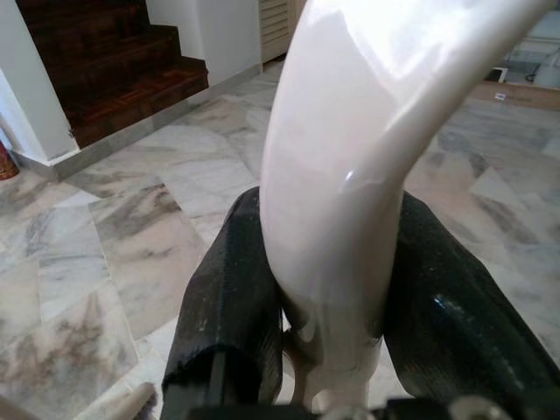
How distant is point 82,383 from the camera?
0.851 metres

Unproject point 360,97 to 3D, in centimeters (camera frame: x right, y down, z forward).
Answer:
(1.4, -1.9, 6.2)

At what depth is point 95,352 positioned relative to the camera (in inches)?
35.86

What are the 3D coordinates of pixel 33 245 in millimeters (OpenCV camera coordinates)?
(-845, 133, 1217)

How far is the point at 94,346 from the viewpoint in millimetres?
923

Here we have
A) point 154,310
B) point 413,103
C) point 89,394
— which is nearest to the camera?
point 413,103

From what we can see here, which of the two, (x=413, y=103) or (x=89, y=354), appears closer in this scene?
(x=413, y=103)

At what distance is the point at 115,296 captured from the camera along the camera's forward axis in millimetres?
1039

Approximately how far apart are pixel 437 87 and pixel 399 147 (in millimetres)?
11

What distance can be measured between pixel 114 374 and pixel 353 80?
1001mm

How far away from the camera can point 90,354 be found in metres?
0.905

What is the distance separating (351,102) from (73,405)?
3.325 ft

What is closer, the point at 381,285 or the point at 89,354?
the point at 381,285

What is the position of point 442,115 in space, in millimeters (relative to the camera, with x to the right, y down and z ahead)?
(28, -16, 61)

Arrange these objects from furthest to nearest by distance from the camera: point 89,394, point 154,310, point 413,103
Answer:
point 154,310 → point 89,394 → point 413,103

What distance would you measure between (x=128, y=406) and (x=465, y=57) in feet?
3.138

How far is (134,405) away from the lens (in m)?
0.803

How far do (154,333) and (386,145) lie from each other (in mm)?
1009

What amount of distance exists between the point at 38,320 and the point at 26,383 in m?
0.179

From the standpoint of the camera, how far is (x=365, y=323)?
0.215 feet

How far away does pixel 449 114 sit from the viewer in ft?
0.201

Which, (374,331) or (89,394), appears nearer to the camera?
(374,331)

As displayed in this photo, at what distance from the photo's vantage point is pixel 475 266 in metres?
0.061
